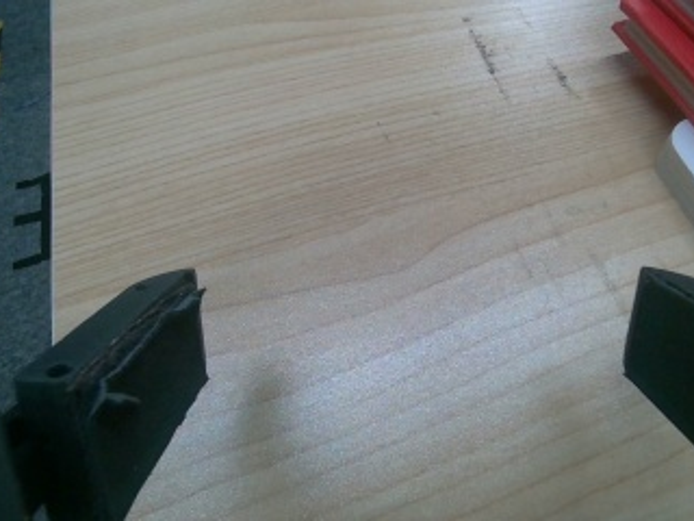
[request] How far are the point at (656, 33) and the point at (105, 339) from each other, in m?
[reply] 0.158 m
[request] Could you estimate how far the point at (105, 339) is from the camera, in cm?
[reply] 6.6 cm
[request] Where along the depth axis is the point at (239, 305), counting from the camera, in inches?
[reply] 5.1 in
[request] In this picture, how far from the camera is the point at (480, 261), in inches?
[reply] 5.1 in
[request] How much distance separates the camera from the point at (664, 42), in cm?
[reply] 13.0 cm
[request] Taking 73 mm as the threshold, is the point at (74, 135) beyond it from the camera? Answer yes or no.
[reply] Yes
